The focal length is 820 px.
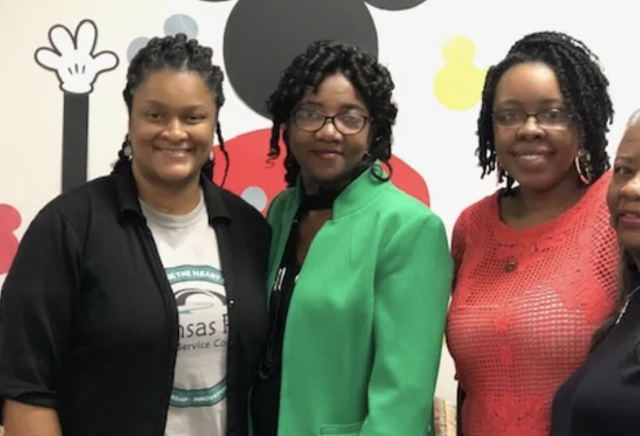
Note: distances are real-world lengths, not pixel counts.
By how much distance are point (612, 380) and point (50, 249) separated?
96 cm

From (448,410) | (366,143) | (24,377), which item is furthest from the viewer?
(448,410)

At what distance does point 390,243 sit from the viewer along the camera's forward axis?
1.52 meters

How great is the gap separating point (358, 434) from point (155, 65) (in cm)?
79

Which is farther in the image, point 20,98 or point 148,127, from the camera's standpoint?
point 20,98

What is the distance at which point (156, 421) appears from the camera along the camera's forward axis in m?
1.46

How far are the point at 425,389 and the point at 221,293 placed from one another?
1.38 feet

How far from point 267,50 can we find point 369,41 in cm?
31

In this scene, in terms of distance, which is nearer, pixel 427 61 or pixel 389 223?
pixel 389 223

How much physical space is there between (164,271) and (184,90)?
35 centimetres

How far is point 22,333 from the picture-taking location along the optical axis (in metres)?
1.39

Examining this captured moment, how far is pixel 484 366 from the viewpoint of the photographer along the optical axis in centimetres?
155

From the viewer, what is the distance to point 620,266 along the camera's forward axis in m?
1.47

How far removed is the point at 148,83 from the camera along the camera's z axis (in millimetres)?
1554

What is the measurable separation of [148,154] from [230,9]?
106 centimetres

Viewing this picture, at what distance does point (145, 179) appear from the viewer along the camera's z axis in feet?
5.21

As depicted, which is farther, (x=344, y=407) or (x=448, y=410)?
(x=448, y=410)

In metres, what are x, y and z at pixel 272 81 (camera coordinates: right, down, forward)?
(-0.14, -0.41, 2.48)

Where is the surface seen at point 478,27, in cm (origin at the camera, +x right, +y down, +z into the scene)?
(47, -57, 248)

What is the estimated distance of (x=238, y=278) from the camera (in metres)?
1.58

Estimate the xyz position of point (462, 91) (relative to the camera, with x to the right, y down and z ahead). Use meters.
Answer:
(0.43, -0.38, 2.48)

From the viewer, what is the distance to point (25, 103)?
2.49m

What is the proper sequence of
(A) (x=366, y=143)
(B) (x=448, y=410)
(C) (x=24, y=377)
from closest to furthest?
(C) (x=24, y=377) → (A) (x=366, y=143) → (B) (x=448, y=410)
